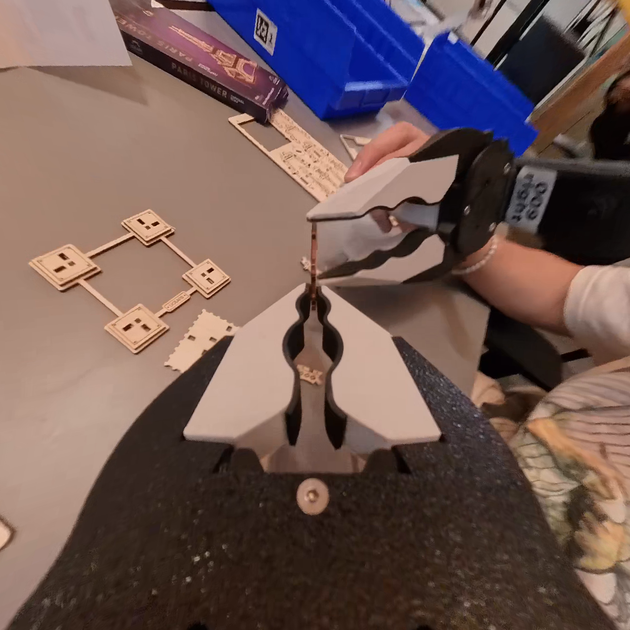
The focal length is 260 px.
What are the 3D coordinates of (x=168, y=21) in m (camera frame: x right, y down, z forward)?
(-0.168, -0.337, 0.303)

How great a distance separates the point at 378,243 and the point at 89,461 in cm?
30.1

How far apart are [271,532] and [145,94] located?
1.236 feet

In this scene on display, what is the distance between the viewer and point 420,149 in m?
0.149

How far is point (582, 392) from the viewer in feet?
0.778

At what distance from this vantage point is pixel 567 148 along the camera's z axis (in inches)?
42.91

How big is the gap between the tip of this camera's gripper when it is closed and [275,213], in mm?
152

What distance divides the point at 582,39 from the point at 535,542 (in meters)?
4.516

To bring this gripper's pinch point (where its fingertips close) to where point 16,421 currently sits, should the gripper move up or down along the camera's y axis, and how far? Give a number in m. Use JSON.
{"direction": "down", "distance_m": 0.068}

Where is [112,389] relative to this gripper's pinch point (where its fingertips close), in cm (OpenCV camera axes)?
(-11.8, 5.8, 0.1)

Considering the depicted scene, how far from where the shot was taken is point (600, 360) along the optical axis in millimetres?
317

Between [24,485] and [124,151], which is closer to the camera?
[24,485]

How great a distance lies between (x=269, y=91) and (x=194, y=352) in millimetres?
339

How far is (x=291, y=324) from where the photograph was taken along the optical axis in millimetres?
102

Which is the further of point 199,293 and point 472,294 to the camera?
point 472,294

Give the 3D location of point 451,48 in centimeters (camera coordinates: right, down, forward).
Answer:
(32.5, -63.7, 63.1)

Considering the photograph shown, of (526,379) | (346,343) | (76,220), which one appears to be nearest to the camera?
(346,343)

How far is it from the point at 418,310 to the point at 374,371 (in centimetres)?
23.6

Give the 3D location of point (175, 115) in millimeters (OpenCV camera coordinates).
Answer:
(-143, -203, 269)

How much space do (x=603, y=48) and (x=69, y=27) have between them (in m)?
4.542

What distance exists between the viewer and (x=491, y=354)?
1.487 ft

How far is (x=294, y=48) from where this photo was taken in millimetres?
351

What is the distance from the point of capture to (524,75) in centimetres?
77.1

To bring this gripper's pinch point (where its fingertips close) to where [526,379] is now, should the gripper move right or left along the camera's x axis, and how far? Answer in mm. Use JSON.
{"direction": "right", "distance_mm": 319}

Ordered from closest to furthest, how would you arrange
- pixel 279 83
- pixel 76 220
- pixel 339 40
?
pixel 76 220
pixel 339 40
pixel 279 83

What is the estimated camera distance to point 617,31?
9.430 ft

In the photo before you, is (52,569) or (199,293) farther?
(199,293)
